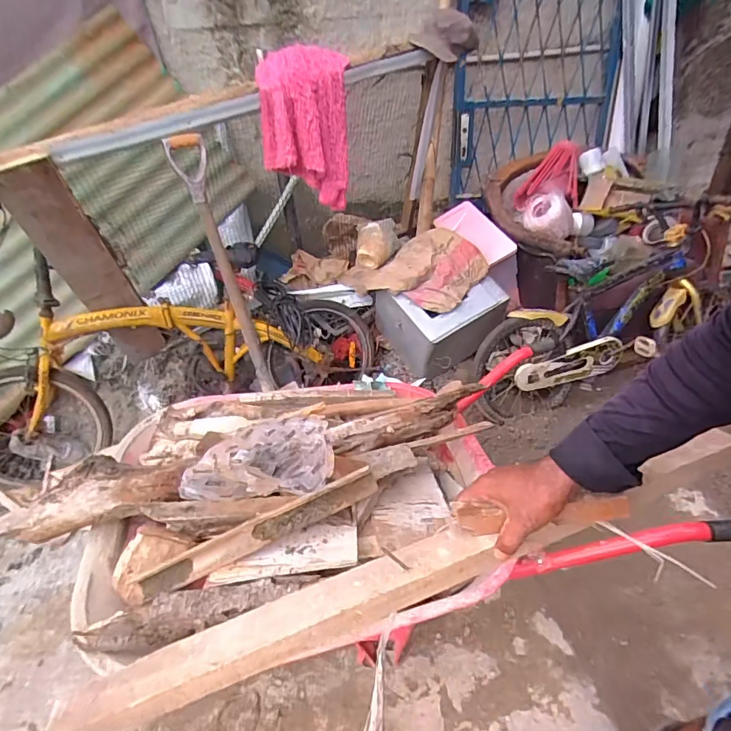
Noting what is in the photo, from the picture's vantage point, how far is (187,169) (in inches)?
50.48

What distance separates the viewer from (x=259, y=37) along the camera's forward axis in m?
1.77

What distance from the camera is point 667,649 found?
110.7 centimetres

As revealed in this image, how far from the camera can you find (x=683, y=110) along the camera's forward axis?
2154 mm

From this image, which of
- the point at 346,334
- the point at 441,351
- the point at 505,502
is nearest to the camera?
the point at 505,502

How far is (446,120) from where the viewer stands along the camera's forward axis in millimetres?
2023

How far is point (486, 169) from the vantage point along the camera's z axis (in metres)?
2.11

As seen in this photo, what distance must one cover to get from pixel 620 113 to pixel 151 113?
1.97m

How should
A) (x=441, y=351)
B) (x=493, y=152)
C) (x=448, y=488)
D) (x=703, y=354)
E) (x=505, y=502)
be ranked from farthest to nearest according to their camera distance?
(x=493, y=152)
(x=441, y=351)
(x=448, y=488)
(x=505, y=502)
(x=703, y=354)

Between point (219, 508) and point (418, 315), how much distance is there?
3.338 feet

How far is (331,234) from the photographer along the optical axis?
7.376 feet

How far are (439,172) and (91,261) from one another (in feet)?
5.17

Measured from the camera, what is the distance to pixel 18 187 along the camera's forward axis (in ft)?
3.50

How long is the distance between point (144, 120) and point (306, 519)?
1.08m

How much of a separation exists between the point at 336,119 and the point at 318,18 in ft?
2.60

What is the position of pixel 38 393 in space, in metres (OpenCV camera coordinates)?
(-1.030, 0.087, 1.437)

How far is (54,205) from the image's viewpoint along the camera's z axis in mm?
1142

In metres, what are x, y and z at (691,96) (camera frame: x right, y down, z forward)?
(1.529, -1.259, 2.138)

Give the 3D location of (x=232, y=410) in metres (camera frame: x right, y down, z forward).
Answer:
(-0.329, 0.110, 1.129)

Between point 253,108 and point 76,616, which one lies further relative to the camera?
point 253,108

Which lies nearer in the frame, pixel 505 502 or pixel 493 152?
pixel 505 502

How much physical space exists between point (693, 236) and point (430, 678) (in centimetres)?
168.6
